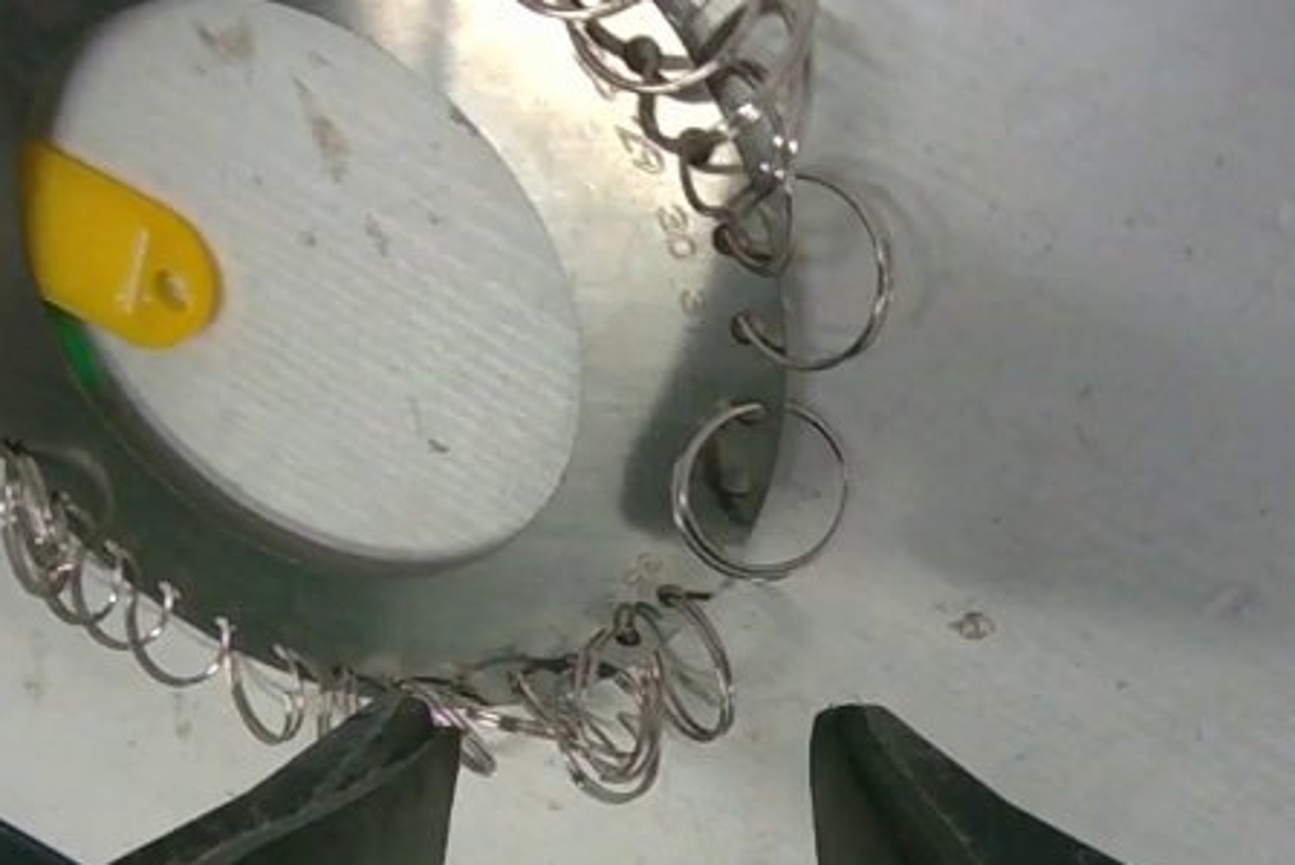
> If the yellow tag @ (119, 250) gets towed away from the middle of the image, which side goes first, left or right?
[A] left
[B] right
[A] left
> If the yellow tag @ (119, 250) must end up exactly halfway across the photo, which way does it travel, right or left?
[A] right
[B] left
[A] right
